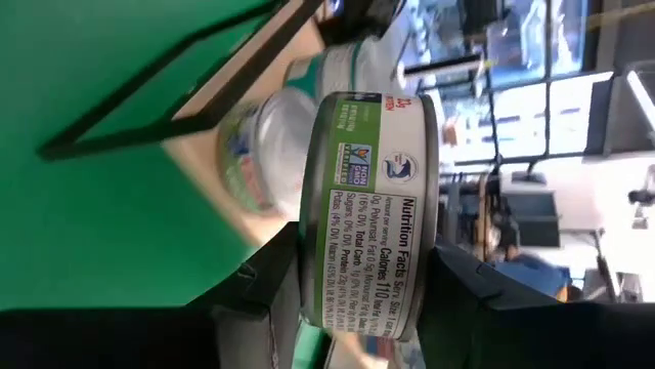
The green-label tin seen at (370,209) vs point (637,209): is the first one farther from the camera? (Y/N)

N

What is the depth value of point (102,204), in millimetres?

281 mm

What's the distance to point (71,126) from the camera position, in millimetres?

264 mm

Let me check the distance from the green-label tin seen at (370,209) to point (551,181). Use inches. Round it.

178 in

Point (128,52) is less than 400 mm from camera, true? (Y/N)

Y

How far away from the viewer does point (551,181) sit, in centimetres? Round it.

380 cm

